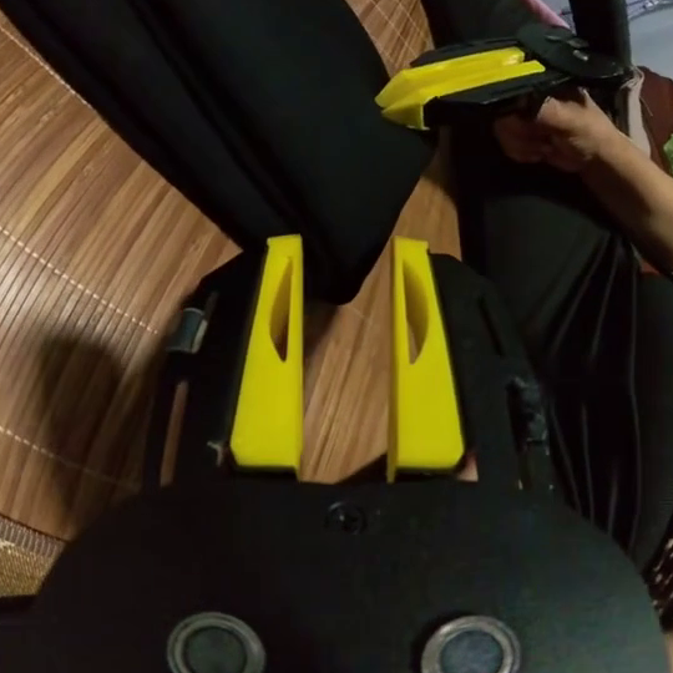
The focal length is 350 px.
estimated depth of pixel (603, 244)	14.3 inches
lens-to-pixel (352, 416) distance	10.9 inches
closest between pixel (348, 444) and pixel (117, 197)	pixel (117, 197)
more remote of pixel (91, 151) and pixel (203, 205)	pixel (203, 205)
distance from pixel (603, 244) to pixel (214, 119)	18.2 inches
pixel (203, 205) to pixel (348, 444) straight line	7.9 inches
pixel (214, 119) z distance from camera	6.5 inches
